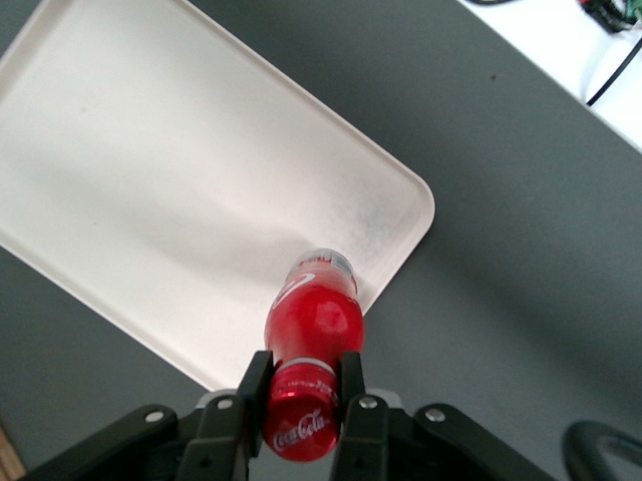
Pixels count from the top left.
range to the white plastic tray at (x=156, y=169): 34.5 centimetres
